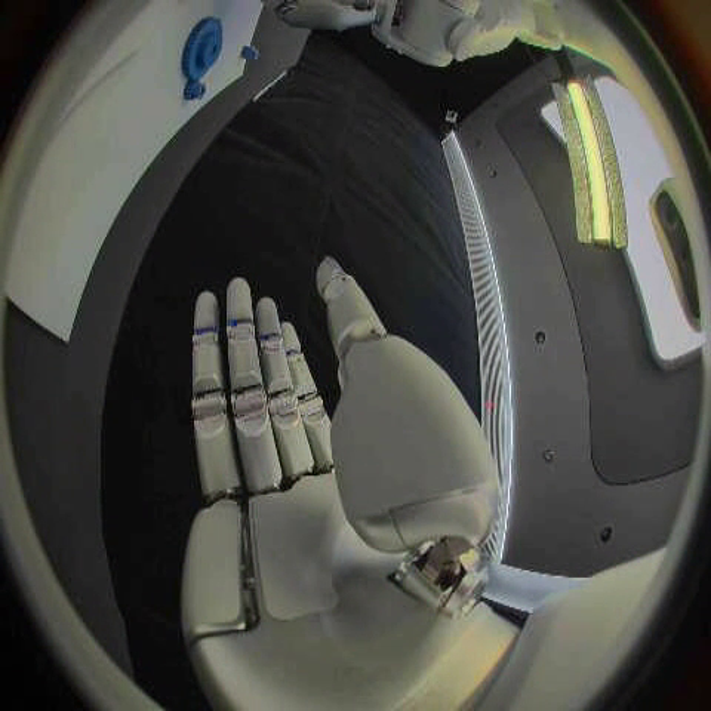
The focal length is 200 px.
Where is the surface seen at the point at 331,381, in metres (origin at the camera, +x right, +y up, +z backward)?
(-0.056, -0.063, -0.591)

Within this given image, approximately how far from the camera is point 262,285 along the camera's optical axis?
523 millimetres

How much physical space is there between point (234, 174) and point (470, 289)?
4.909 ft

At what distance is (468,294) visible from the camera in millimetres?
1251

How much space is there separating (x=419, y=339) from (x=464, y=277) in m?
0.758

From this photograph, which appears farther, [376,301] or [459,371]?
[459,371]

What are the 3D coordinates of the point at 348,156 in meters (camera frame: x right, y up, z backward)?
(-0.005, 0.826, -0.844)

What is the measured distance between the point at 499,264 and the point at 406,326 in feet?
3.695

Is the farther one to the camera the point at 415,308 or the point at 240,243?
the point at 415,308

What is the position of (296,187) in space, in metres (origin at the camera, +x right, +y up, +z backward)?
(-0.199, 0.507, -0.639)

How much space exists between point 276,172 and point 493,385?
146.2 centimetres

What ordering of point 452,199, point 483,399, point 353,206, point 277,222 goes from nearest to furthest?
point 277,222 < point 353,206 < point 483,399 < point 452,199

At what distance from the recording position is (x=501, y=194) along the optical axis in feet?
4.150

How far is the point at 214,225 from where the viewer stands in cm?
46.2

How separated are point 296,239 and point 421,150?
67.05 inches

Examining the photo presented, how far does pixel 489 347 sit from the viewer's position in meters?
1.145

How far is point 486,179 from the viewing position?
1.401 m

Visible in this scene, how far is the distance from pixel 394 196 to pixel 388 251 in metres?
0.372

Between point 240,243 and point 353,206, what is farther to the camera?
point 353,206

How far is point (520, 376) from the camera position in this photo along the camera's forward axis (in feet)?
3.318

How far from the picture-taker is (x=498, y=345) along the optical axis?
1131 mm

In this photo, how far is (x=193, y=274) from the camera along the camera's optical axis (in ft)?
1.377

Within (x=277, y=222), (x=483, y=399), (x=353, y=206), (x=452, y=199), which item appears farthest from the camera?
(x=452, y=199)
